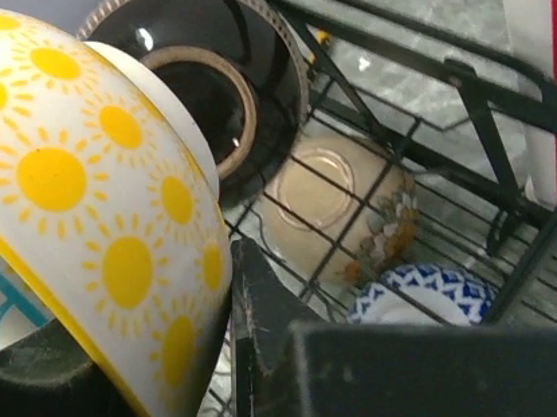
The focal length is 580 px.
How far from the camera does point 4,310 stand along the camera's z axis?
6.41 inches

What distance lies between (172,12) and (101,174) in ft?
0.507

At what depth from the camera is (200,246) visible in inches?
3.98

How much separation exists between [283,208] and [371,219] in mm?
59

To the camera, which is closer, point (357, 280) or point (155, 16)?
point (155, 16)

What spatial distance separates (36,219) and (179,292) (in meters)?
0.027

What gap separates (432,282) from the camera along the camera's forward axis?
377mm

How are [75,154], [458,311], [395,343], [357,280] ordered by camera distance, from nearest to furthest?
1. [395,343]
2. [75,154]
3. [458,311]
4. [357,280]

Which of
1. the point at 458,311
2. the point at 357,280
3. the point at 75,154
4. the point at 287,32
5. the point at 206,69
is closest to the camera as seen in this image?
the point at 75,154

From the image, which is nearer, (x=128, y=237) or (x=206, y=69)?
(x=128, y=237)

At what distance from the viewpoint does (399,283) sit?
0.383 metres

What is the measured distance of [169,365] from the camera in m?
0.088

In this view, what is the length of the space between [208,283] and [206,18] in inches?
5.90

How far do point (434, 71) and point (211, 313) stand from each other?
15.5cm

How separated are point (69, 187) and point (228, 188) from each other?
0.503 ft

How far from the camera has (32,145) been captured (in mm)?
77

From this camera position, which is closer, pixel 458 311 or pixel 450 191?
pixel 458 311

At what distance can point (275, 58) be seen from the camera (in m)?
0.234

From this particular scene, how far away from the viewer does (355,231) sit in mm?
393

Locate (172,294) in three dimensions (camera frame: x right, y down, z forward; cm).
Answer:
(-1.7, 1.3, 9.1)

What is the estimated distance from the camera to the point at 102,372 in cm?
7.8

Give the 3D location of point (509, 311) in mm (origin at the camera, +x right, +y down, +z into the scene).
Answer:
(70, 31, 188)

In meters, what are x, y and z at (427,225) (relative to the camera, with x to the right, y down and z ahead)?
(0.109, 0.012, 0.446)
